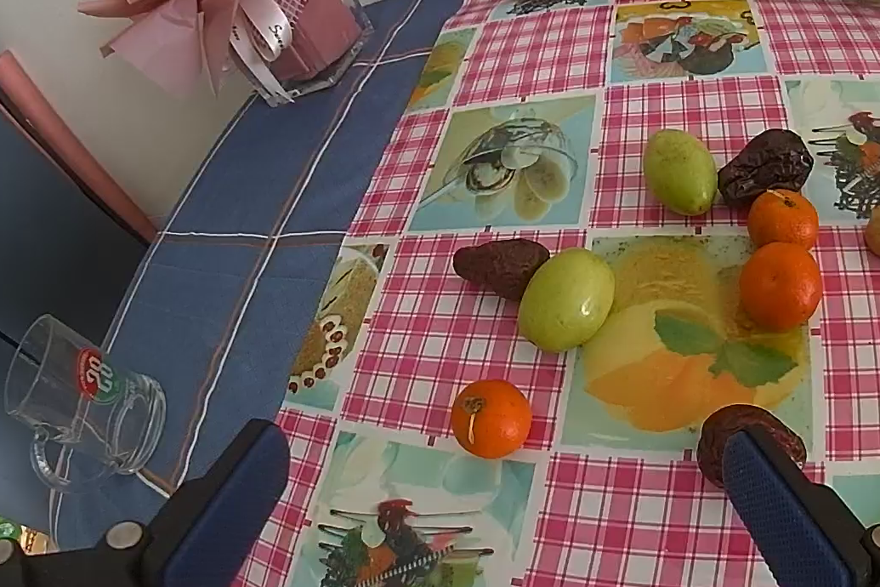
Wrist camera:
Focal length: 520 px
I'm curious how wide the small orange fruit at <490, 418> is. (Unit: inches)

1.4 inches

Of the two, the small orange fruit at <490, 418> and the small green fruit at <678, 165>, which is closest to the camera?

the small orange fruit

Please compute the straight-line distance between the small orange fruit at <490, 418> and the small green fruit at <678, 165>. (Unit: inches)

6.1 inches

